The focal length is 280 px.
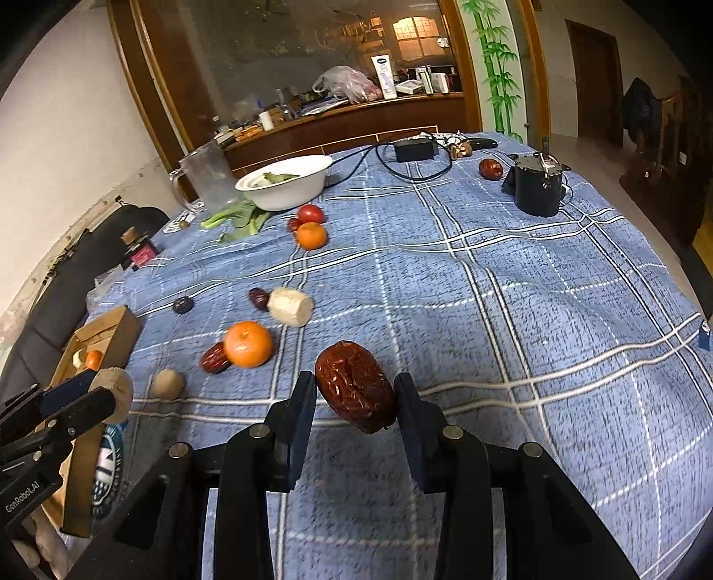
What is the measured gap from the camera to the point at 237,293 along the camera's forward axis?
26.9 cm

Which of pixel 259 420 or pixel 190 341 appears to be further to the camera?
pixel 190 341

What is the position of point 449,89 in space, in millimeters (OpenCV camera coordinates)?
(302, -675, 604)

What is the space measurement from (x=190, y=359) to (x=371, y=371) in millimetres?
194

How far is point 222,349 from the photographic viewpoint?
200mm

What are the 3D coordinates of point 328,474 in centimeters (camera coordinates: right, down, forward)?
(-1.3, 9.3, 13.2)

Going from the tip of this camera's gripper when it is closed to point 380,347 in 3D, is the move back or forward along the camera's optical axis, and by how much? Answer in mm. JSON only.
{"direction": "forward", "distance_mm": 53}

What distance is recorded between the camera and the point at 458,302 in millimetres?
190

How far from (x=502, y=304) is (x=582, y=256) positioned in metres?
0.11

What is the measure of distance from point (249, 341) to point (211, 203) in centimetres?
38.0

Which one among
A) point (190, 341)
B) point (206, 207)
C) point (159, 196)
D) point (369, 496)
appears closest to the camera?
point (369, 496)

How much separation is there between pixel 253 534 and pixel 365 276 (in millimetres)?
212

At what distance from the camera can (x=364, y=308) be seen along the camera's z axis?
0.21 m

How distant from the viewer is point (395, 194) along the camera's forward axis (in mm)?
333

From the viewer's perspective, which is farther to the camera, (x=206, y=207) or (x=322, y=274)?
(x=206, y=207)

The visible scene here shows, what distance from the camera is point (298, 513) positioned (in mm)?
118

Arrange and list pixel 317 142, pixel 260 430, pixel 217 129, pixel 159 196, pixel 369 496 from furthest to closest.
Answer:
pixel 159 196, pixel 217 129, pixel 317 142, pixel 369 496, pixel 260 430

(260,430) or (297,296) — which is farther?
(297,296)

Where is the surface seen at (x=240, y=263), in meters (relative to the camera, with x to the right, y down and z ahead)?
(-0.135, -0.054, 0.310)

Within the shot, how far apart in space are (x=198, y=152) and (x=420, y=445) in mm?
511

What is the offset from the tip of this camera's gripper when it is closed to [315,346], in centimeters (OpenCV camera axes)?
(-2.8, -0.8, 7.0)

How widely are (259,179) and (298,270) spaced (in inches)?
9.59

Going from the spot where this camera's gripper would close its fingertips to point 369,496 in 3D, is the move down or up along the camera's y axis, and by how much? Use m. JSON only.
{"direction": "down", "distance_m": 0.061}

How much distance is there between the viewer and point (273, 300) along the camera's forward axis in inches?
8.33

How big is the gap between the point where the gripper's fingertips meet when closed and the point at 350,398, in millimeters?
22

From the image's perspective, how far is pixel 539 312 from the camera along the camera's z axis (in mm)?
157

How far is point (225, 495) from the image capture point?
49mm
